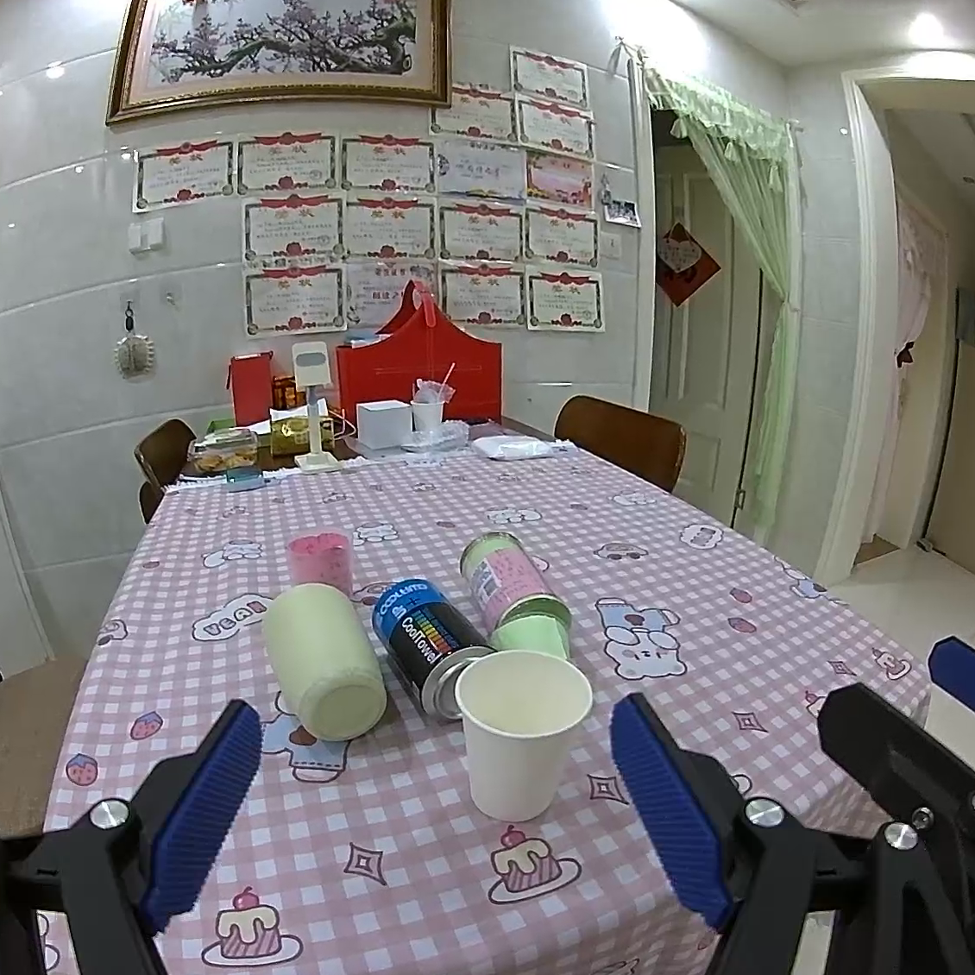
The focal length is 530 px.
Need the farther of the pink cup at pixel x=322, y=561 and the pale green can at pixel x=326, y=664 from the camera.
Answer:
the pink cup
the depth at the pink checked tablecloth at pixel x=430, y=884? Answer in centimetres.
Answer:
25.2 centimetres
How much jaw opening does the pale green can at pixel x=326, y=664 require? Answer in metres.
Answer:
0.070 metres
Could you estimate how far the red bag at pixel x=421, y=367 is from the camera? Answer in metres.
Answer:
1.247 metres
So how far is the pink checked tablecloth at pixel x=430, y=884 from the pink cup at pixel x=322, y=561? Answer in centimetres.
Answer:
30.7 centimetres
